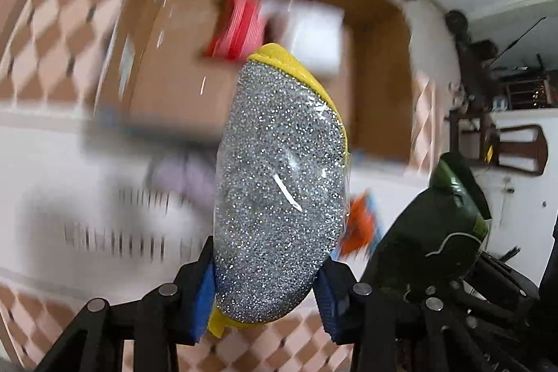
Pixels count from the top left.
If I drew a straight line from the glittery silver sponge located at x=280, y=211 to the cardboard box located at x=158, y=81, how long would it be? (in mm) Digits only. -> 183
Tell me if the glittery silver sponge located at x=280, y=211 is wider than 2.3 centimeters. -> yep
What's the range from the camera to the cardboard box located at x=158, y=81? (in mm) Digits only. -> 204
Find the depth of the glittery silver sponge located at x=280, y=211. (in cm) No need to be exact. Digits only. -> 9
